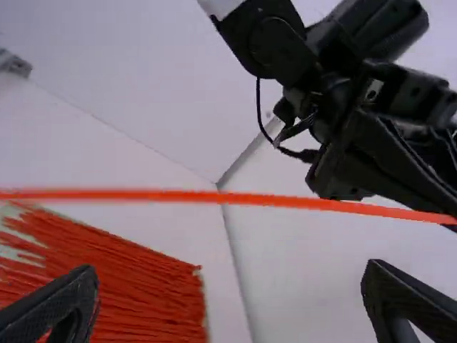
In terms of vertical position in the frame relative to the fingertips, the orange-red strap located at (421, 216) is further up.
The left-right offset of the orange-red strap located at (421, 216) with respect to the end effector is 10 centimetres to the right.
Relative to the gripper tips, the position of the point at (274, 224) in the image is higher.
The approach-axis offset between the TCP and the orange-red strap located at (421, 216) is 5 centimetres.
